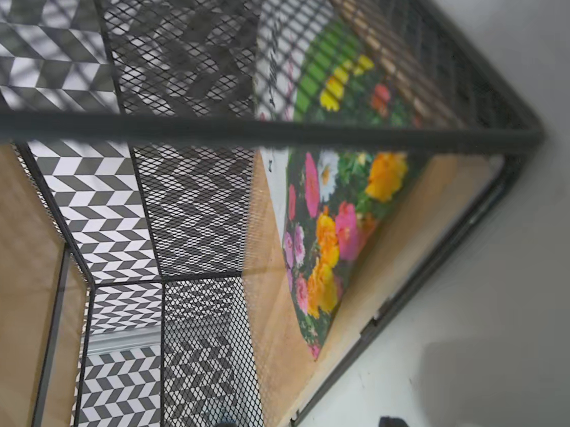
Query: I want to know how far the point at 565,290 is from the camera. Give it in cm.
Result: About 6.2 cm from the camera.
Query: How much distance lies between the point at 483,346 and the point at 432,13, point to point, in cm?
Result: Roughly 7.1 cm in a straight line.
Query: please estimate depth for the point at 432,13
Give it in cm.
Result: Its depth is about 8.0 cm.
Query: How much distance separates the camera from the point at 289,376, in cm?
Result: The point at 289,376 sits about 18.9 cm away.
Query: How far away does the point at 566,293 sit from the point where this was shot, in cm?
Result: Roughly 6.2 cm from the viewpoint.
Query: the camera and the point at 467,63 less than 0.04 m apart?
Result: No
